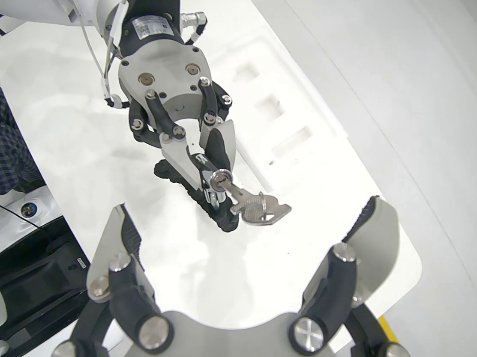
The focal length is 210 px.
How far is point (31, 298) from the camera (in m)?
0.603
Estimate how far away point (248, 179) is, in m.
0.435
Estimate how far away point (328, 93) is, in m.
1.138
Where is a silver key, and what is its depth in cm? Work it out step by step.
Position in the image: (261, 209)
Edges: (243, 220), (254, 194)
Apparent size = √((254 − 243)² + (220 − 194)²) = 28 px
Actual size ≈ 1.7 cm
Depth = focal length × actual size / apparent size = 210 × 1.7 / 28 = 12.8 cm
